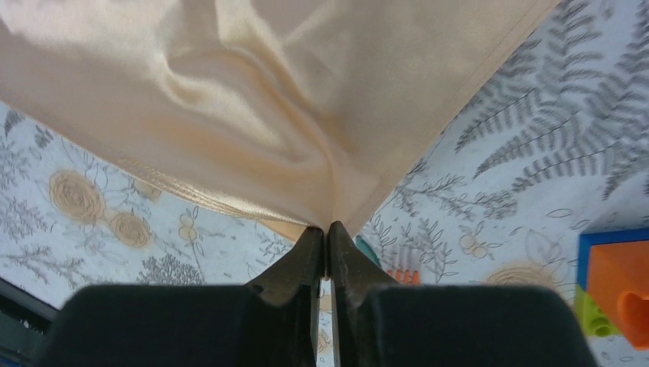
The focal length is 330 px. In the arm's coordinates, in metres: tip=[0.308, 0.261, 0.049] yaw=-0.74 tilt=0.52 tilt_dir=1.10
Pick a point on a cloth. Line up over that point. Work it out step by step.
Cloth: pixel (266, 105)
Going straight down, the gripper lands at: (338, 191)
Gap right in the image ≈ -0.037 m
Gap up in the image ≈ 0.049 m
Image right, in the arm's axes = (cos(yaw), sin(yaw)) = (cos(-0.74), sin(-0.74)) = (0.738, -0.674)
Image up, in the arm's axes = (-sin(yaw), cos(yaw)) = (0.674, 0.738)
Move = gap right · image right + gap up · image up = -0.037 · (0.738, -0.674) + 0.049 · (0.674, 0.738) = (0.006, 0.061) m
Goal = tip + move = (0.308, 0.261) + (0.006, 0.061) = (0.314, 0.322) m
Distance to move = √(0.006² + 0.061²) = 0.061 m
Already lined up (within 0.02 m)? 0.061 ≥ 0.02, so no
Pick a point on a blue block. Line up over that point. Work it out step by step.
Blue block: pixel (593, 241)
Going straight down, the gripper lands at: (338, 191)
Gap right in the image ≈ 0.137 m
Gap up in the image ≈ -0.020 m
Image right, in the arm's axes = (cos(yaw), sin(yaw)) = (cos(-0.74), sin(-0.74)) = (0.738, -0.674)
Image up, in the arm's axes = (-sin(yaw), cos(yaw)) = (0.674, 0.738)
Move = gap right · image right + gap up · image up = 0.137 · (0.738, -0.674) + (-0.020) · (0.674, 0.738) = (0.088, -0.107) m
Goal = tip + move = (0.308, 0.261) + (0.088, -0.107) = (0.396, 0.154) m
Distance to move = √(0.088² + (-0.107)²) = 0.139 m
Already lined up (within 0.02 m)? 0.139 ≥ 0.02, so no
